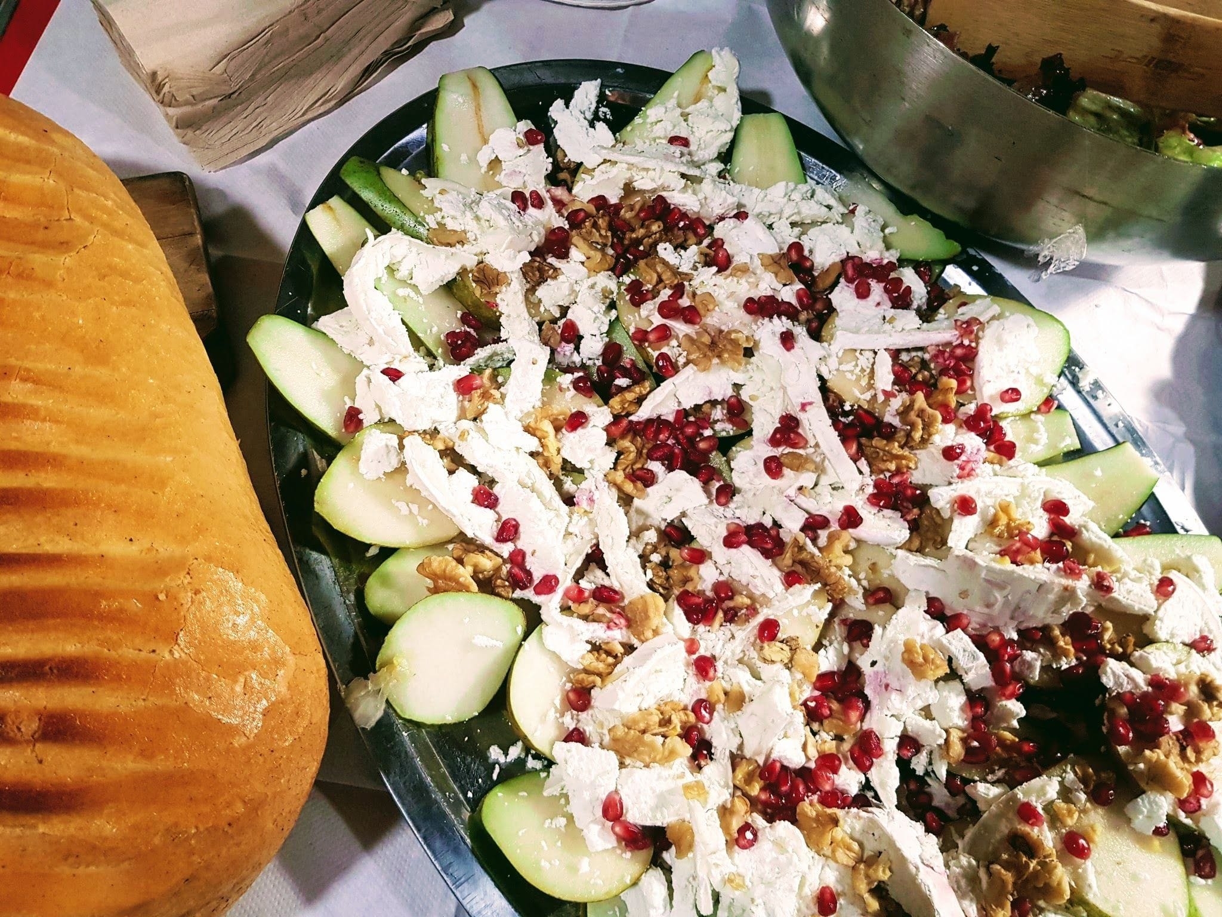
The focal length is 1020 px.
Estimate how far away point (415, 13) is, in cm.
57.0
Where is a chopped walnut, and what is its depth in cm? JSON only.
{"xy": [645, 746], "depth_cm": 40.5}
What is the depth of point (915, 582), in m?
0.447
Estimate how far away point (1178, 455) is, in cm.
55.9
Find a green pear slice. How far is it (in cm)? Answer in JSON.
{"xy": [555, 844], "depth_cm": 39.8}
